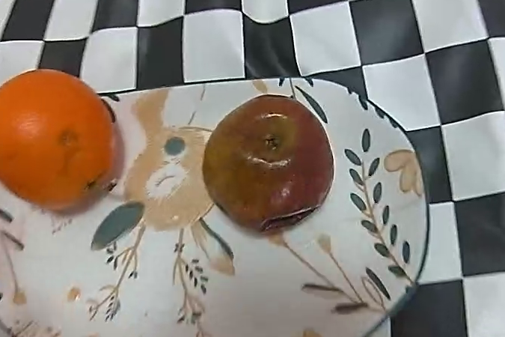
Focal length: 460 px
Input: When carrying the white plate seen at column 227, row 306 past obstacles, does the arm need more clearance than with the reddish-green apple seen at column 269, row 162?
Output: Yes
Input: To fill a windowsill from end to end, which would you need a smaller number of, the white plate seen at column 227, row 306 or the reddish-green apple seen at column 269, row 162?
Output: The white plate
